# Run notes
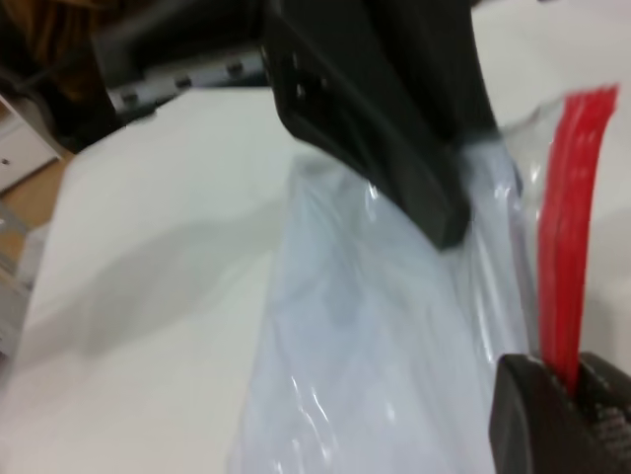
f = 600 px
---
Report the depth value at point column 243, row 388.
353 millimetres

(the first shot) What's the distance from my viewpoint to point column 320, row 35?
150 millimetres

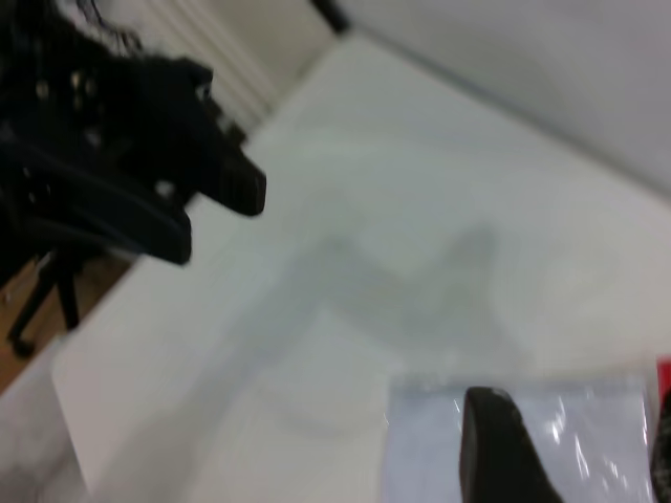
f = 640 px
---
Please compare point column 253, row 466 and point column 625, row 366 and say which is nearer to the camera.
point column 625, row 366

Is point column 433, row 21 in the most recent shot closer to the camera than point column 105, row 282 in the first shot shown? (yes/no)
no

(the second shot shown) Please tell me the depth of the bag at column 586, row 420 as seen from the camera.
479 millimetres

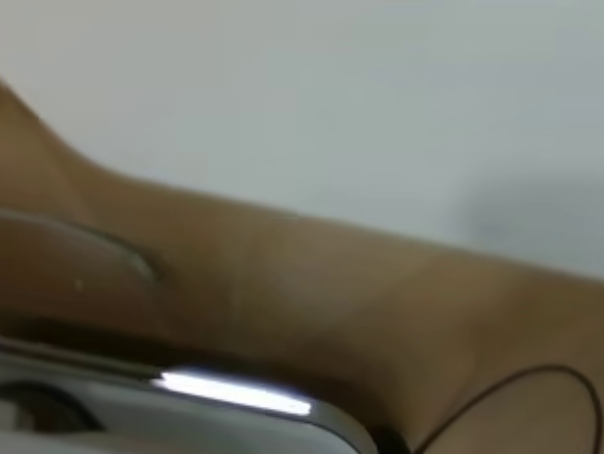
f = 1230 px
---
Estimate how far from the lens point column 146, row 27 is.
397 millimetres

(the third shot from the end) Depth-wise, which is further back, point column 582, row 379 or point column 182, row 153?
point column 182, row 153

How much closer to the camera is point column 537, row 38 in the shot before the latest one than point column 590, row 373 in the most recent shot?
599 millimetres

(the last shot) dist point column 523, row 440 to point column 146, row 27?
838 millimetres

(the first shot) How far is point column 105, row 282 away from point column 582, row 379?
444 millimetres

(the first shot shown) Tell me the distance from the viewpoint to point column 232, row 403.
350 millimetres

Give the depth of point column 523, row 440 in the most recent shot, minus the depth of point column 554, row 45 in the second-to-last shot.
622 millimetres

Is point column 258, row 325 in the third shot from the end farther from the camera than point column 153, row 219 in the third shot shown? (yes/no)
no

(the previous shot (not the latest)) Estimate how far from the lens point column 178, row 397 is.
730 millimetres

